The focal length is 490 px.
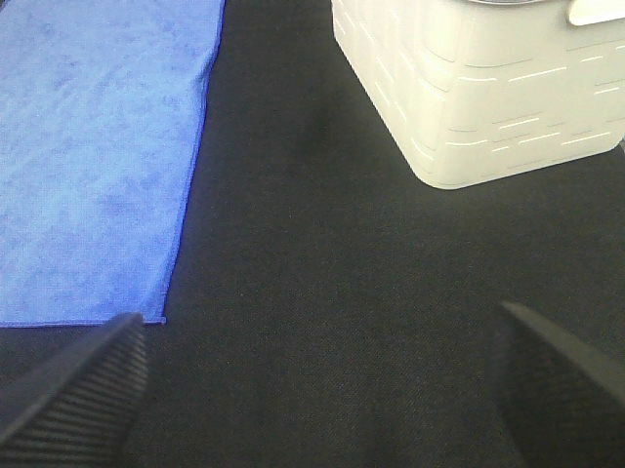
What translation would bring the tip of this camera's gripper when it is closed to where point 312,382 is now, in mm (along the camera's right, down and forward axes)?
(0, 86, 228)

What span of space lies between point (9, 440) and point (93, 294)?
352 mm

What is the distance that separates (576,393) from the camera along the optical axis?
86 millimetres

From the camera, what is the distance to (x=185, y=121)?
0.515 metres

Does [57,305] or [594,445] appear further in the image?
[57,305]

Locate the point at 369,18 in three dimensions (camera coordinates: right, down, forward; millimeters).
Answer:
(51, -179, 442)

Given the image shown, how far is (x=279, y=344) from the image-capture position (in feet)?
1.199

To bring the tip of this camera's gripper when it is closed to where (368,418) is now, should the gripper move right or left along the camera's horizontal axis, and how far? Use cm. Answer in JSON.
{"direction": "right", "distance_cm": 3.8}

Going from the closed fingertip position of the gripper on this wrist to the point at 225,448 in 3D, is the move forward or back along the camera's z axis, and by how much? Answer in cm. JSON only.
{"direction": "forward", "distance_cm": 20.2}

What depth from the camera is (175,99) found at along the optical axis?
0.537m

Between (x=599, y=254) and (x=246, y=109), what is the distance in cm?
36.0

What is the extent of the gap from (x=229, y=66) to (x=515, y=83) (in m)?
0.340

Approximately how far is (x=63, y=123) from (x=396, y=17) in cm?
35.4

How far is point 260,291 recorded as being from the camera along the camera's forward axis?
1.288ft

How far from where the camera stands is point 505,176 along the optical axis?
0.453m

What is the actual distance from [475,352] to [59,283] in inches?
12.96

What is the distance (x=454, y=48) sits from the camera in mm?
320

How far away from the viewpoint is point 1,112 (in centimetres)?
52.1

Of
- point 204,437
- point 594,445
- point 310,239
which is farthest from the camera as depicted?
point 310,239

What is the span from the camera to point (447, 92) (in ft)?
1.147

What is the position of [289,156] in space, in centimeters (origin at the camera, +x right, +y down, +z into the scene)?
(-2.3, -6.0, 48.3)

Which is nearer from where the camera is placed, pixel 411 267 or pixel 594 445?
pixel 594 445

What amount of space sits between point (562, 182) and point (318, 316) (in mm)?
260

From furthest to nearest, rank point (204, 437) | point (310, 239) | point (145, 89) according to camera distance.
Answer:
point (145, 89), point (310, 239), point (204, 437)

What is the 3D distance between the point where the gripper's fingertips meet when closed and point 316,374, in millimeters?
245

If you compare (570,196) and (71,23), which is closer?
(570,196)

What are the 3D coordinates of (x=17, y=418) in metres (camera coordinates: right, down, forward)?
(-0.044, 0.030, 0.073)
